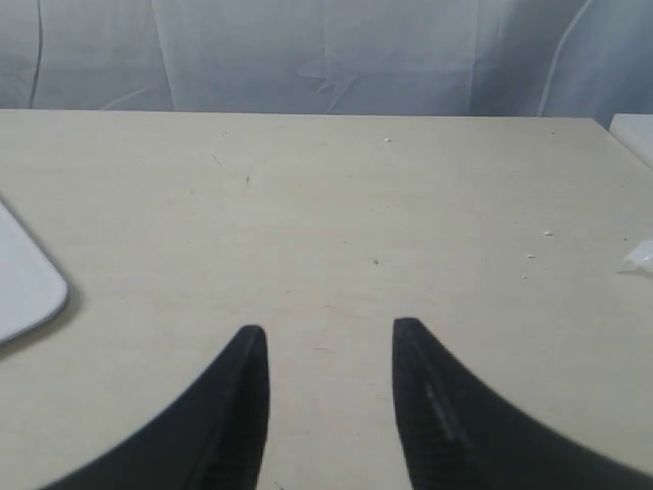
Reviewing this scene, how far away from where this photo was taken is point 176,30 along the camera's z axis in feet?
2.267

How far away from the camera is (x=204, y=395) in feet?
0.281

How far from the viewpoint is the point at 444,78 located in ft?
2.325

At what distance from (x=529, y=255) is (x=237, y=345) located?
1.210ft

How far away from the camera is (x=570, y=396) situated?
0.312 metres

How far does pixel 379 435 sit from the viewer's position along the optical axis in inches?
11.38

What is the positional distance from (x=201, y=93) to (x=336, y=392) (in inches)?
21.71

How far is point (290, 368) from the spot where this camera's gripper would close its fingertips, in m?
0.215

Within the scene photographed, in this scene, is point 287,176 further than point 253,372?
Yes

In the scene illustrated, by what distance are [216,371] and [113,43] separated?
0.726m

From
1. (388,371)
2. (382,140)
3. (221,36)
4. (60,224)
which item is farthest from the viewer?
(221,36)

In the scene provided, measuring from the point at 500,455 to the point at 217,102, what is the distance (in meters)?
0.734

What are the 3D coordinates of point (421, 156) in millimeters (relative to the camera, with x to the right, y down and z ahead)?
(108, -76, 560)

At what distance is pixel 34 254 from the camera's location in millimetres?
409

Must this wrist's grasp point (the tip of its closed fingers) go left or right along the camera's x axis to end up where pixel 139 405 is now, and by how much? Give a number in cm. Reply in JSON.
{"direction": "left", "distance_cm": 11.2}

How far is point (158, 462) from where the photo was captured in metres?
0.066

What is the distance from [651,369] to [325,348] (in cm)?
21.2

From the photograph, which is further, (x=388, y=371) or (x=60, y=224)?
(x=60, y=224)

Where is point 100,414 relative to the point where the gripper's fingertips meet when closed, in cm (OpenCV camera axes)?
(-13.3, 7.8, 17.8)

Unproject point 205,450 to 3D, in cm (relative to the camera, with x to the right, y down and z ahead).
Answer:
(-1.6, 3.1, 6.9)

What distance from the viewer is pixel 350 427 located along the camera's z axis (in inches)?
11.53

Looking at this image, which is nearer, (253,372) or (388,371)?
(253,372)

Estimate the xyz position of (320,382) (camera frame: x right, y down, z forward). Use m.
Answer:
(-0.003, 0.099, 0.318)

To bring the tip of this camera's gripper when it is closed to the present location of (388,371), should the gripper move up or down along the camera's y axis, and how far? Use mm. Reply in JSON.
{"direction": "down", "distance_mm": 60}

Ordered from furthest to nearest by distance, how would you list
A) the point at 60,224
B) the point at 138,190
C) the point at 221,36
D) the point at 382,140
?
the point at 221,36
the point at 382,140
the point at 138,190
the point at 60,224

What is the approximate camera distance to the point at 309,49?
69.6cm

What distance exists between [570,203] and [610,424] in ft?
0.802
